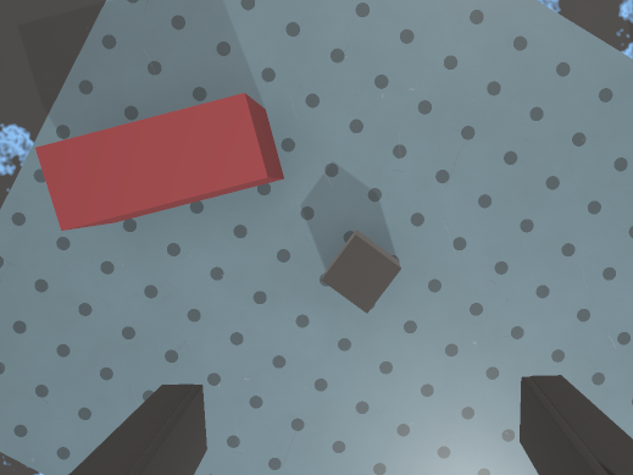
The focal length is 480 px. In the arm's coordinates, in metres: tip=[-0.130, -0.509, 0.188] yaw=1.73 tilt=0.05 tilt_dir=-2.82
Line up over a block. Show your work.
Block: pixel (361, 271)
Spot straight below the gripper: (362, 275)
Offset right in the image ≈ -0.001 m
Offset up in the image ≈ 0.001 m
Image right, in the arm's axes = (cos(yaw), sin(yaw)) = (cos(1.73), sin(1.73)) = (-0.159, 0.987)
Image up, in the arm's axes = (-sin(yaw), cos(yaw)) = (-0.987, -0.159)
Move = offset right × image right + offset up × image up = -0.001 × (-0.159, 0.987) + 0.001 × (-0.987, -0.159) = (-0.001, -0.001) m
Goal = tip + move = (-0.130, -0.509) + (-0.001, -0.001) = (-0.131, -0.510) m
Distance to move = √((-0.001)² + (-0.001)²) = 0.001 m
Lined up before the move (within 0.02 m)? 0.001 < 0.02, so yes
